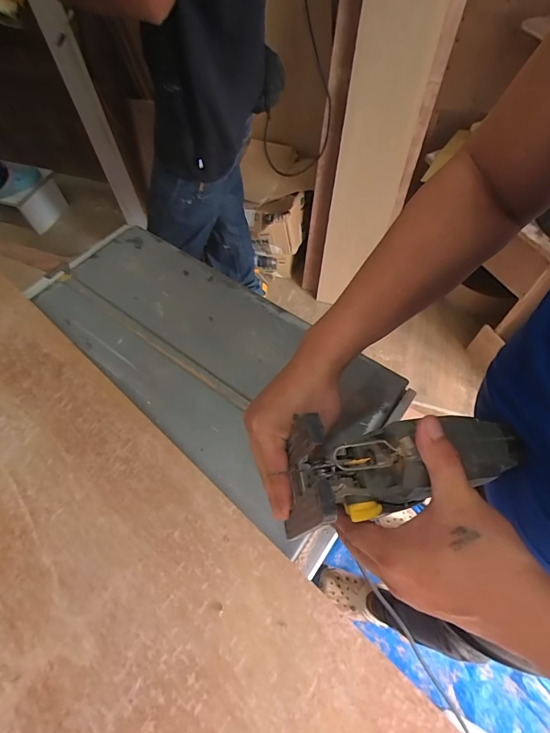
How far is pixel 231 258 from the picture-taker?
1.426 m

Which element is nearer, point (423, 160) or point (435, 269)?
point (435, 269)

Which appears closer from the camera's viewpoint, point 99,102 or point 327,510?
point 327,510

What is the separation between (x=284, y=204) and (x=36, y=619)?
1443 millimetres

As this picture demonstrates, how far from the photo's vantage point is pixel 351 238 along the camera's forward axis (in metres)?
1.653

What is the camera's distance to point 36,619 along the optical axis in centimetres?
35.9

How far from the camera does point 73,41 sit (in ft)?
3.412

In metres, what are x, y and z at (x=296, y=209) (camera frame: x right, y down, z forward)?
(0.085, -0.630, 1.467)

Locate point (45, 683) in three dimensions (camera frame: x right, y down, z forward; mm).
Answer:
(-210, 290, 335)

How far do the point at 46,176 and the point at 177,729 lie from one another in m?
2.540

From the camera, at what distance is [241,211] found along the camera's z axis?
1377 mm

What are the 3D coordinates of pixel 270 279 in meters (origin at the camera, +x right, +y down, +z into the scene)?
(-0.024, -0.430, 1.806)

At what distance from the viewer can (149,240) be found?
657 mm

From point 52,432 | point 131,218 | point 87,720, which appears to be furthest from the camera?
point 131,218

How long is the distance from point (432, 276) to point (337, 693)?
386mm

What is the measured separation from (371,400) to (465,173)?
276mm

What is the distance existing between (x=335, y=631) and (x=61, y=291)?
0.613 m

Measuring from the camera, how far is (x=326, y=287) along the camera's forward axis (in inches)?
66.96

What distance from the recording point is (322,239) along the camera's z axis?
161.0 centimetres

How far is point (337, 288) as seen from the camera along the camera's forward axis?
68.90 inches

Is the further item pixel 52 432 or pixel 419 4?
pixel 419 4

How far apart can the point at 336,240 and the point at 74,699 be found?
1.625 meters

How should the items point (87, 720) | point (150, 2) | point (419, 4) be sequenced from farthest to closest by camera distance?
1. point (419, 4)
2. point (150, 2)
3. point (87, 720)
